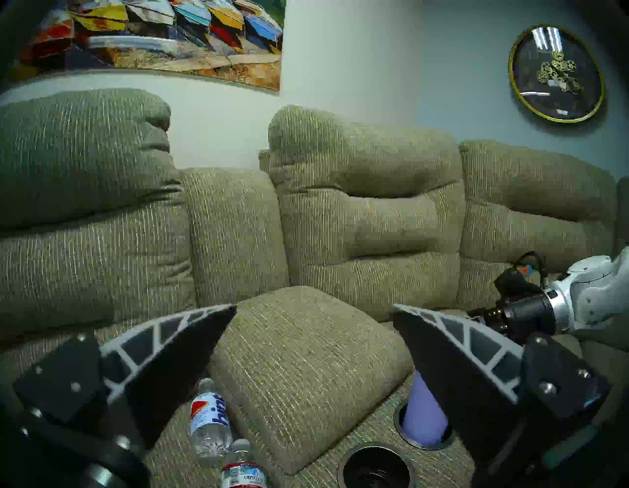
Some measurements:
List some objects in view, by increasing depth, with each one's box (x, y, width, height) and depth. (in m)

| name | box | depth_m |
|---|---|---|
| clear plastic water bottle | [190, 378, 43, 86] | 0.319 |
| beige striped couch | [0, 90, 627, 398] | 0.701 |

